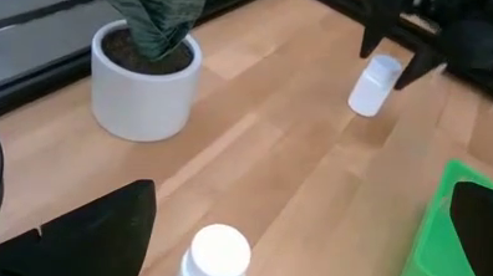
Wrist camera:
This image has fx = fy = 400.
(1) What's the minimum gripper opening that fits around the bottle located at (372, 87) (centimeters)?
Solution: Best guess: 4.0 cm.
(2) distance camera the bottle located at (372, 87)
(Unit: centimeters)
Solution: That's 48.3 cm.
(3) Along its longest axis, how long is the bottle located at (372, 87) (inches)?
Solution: Approximately 3.1 in.
